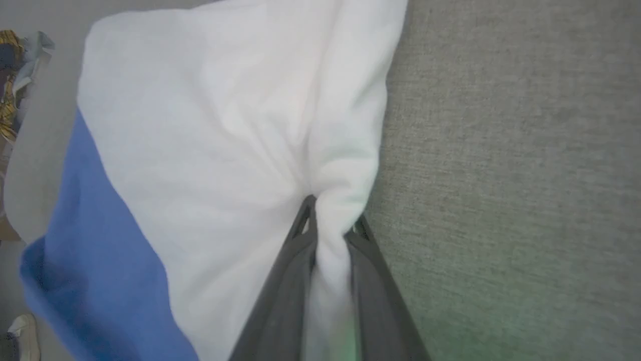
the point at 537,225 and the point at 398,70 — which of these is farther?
the point at 398,70

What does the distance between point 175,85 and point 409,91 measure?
0.126 meters

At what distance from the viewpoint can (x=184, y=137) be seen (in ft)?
0.436

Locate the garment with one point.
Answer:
[226, 125]

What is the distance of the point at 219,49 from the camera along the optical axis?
13.7cm

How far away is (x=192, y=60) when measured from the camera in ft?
0.458

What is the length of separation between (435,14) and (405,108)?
46 mm

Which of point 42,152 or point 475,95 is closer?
point 475,95

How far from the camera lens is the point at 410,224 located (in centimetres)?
9.2

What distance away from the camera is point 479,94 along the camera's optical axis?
92 millimetres

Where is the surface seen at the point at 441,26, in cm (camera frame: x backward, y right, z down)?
(-10.4, 5.2, -6.6)

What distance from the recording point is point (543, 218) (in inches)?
2.99

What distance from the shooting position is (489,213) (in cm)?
8.3

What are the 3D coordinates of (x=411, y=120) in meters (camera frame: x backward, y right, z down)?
(-0.100, 0.037, -0.024)

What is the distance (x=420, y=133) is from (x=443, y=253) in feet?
0.150

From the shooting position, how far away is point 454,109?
94mm

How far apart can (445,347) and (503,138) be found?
0.075 meters

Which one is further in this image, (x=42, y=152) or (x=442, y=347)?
(x=42, y=152)
